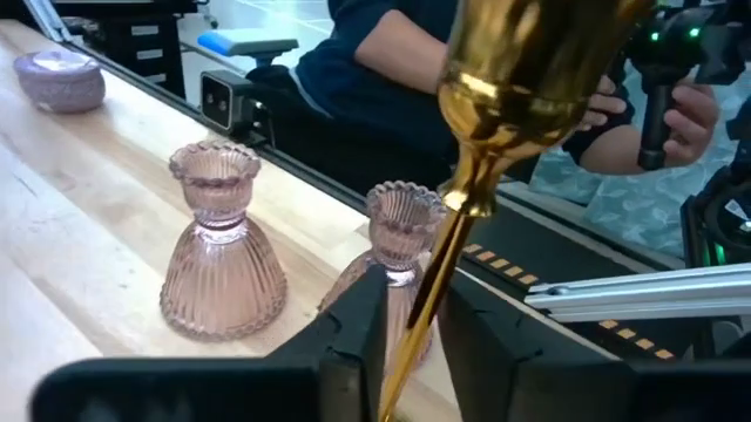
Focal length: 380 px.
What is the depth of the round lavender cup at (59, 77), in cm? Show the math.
True size ≈ 5.5 cm
Endpoints: (58, 50), (62, 112)
Size in pixels = √((62 − 58)² + (112 − 50)²) = 62 px
Distance from the camera = focal length × true size ÷ size in pixels = 380 × 5.5 ÷ 62 = 33.7 cm
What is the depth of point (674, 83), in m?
0.340
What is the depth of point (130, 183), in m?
0.280
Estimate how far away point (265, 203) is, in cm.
29.2
